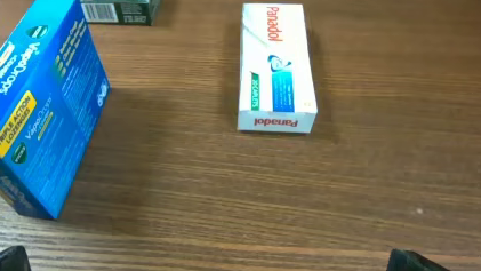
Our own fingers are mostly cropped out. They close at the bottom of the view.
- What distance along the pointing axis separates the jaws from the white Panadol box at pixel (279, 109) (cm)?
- Roughly 15.2 cm.
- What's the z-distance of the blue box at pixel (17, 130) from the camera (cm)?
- Somewhere near 17.5 cm.
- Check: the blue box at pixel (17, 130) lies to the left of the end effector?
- yes
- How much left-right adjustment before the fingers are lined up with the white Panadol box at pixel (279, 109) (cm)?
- Around 3.8 cm right.
